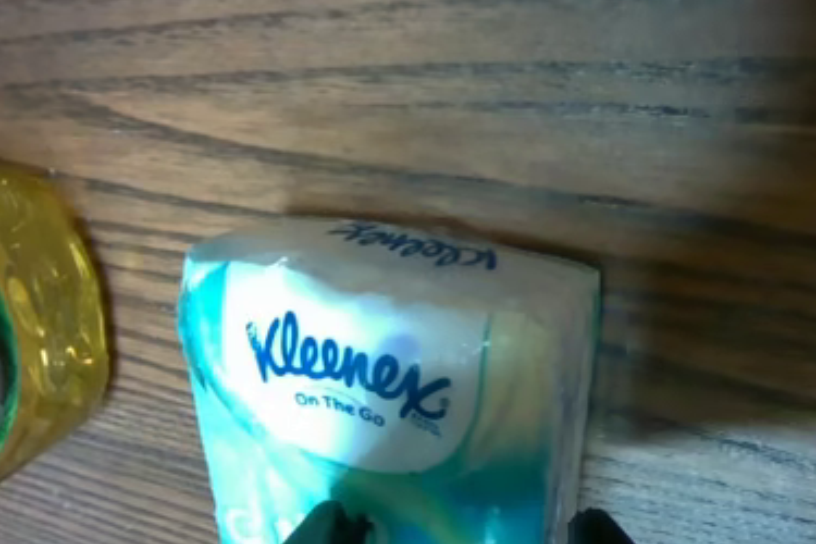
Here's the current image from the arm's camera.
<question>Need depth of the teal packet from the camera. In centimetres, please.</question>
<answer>8.4 cm.</answer>
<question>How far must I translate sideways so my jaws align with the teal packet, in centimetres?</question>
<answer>1.1 cm left.</answer>
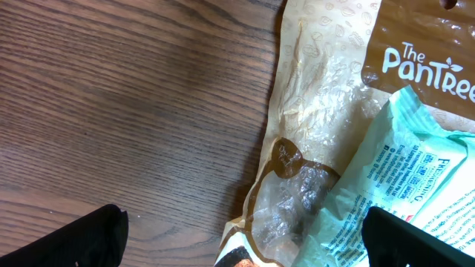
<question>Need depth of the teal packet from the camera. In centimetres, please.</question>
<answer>9.3 cm.</answer>
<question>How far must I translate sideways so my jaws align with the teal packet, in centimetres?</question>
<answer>6.7 cm right.</answer>
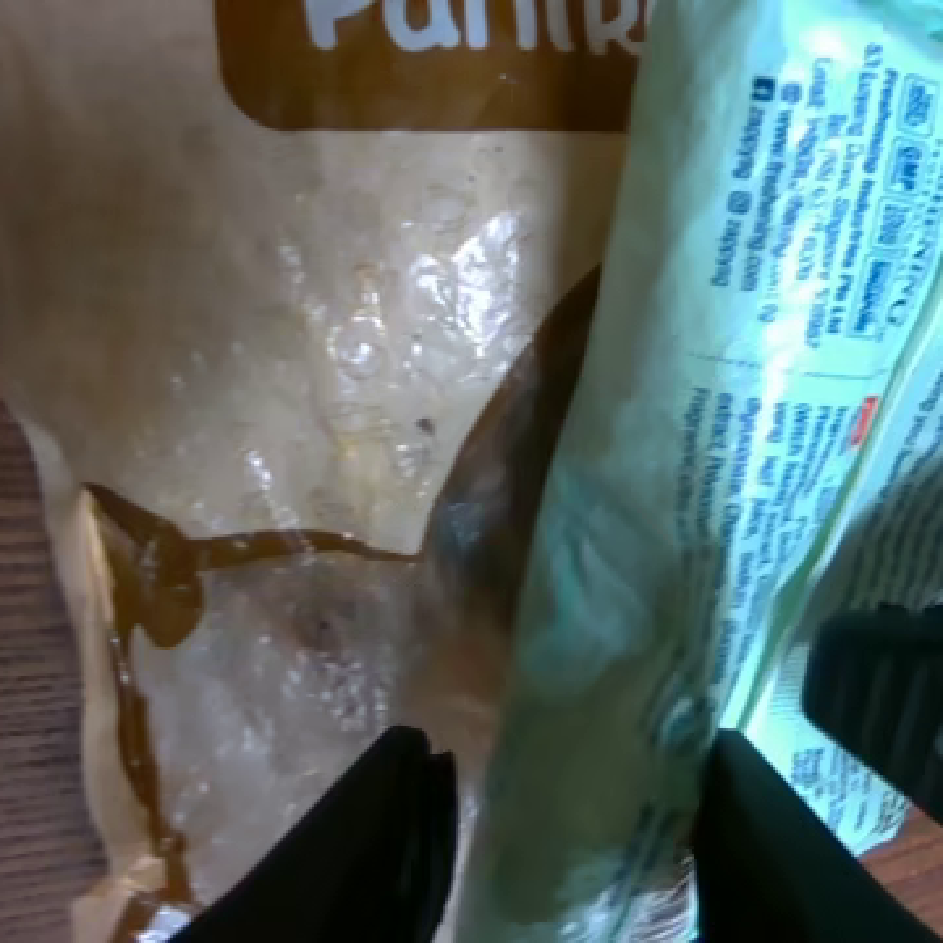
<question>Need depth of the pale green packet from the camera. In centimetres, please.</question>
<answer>7.8 cm.</answer>
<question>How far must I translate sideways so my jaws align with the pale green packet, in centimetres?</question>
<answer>3.2 cm right.</answer>
